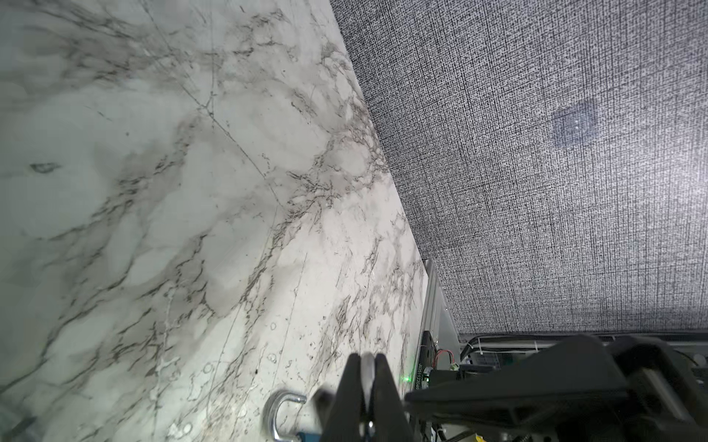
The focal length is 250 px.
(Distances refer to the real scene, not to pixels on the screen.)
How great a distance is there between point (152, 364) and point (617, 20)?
26.36 inches

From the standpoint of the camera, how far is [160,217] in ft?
0.494

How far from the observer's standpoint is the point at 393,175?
609 mm

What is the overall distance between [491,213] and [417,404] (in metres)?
0.555

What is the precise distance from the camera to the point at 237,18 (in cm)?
23.6

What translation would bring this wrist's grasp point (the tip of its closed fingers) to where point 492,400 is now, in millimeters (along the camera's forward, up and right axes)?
(-2, -10, 48)

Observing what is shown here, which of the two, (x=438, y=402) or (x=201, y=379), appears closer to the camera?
(x=438, y=402)

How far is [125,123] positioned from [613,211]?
728 millimetres

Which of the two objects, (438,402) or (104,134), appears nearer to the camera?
(438,402)

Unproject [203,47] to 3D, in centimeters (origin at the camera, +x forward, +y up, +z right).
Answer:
(19.9, 13.5, -13.0)

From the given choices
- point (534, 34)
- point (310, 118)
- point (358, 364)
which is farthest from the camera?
point (534, 34)

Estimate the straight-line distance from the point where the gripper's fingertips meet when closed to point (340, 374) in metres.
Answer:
0.196

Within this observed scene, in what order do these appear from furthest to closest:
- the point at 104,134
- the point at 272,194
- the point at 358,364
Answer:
the point at 272,194, the point at 104,134, the point at 358,364

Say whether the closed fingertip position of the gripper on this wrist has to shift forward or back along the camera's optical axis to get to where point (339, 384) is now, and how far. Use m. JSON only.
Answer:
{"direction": "back", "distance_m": 0.019}

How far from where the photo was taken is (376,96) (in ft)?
1.761

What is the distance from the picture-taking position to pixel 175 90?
0.569ft

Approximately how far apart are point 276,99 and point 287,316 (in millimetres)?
207

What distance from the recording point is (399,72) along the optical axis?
1.649 feet

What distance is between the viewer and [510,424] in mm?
115

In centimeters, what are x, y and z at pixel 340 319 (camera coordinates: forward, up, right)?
(28.1, -9.9, -2.8)

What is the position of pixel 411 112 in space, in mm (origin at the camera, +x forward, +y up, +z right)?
(530, 228, 101)

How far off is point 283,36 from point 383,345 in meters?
0.396

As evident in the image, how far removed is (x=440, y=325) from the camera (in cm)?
61.1

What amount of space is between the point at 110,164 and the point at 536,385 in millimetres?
224

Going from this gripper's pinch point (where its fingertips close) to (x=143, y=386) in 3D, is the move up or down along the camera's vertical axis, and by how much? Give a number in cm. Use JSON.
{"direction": "down", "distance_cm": 2.7}

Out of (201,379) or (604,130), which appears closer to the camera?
(201,379)

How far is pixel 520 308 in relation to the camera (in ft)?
2.177
